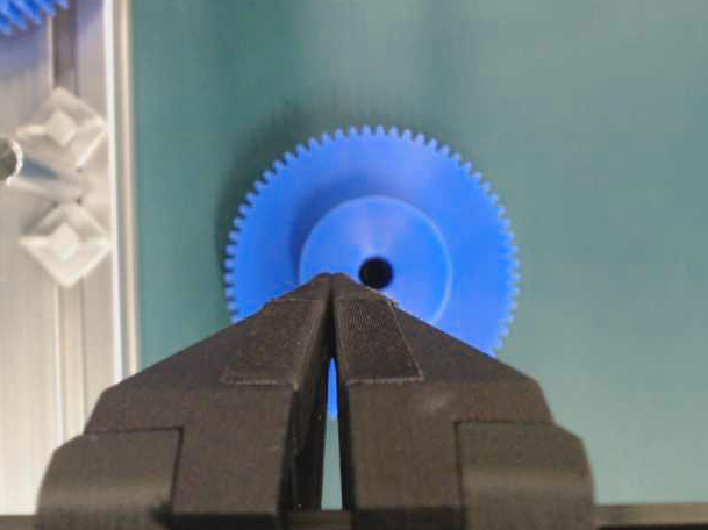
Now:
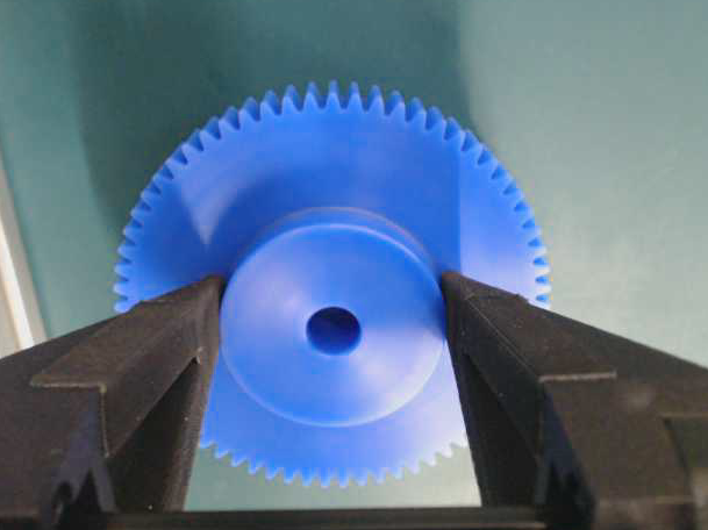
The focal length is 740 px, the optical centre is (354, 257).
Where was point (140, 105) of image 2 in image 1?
[240, 140]
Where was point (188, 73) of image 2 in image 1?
[276, 120]
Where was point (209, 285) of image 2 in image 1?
moved
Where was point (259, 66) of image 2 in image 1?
[325, 118]
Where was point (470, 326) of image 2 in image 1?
on the gripper
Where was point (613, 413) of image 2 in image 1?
on the gripper
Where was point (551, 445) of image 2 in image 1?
on the gripper
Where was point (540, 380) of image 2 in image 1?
on the gripper
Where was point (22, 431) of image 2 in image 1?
on the gripper
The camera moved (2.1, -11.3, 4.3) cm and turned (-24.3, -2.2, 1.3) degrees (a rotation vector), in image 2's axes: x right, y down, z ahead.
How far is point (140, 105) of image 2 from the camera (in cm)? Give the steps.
Match in image 1: (240, 140)
Lens distortion: small
Corrected for the turn = (240, 140) rotated by (24.3, 2.2, -1.3) degrees = (244, -224)
Shift in y = -224 - 105 = -329 px
Pixels from centre = -224 - 257 = -481 px
Depth = (focal length · move down - pixels from centre · move ahead) / shift = (740 · (-11.3) - (-481) · 4.3) / (-329) = (-8362 - (-2068.3)) / (-329) = -6293.7 / (-329) = 19.1 cm
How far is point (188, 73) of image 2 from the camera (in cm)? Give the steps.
Match in image 1: (276, 120)
Lens distortion: small
Corrected for the turn = (276, 120) rotated by (24.3, 2.2, -1.3) degrees = (285, -254)
Shift in y = -254 - 73 = -327 px
Pixels from centre = -254 - 257 = -511 px
Depth = (focal length · move down - pixels from centre · move ahead) / shift = (740 · (-11.3) - (-511) · 4.3) / (-327) = (-8362 - (-2197.3)) / (-327) = -6164.7 / (-327) = 18.9 cm
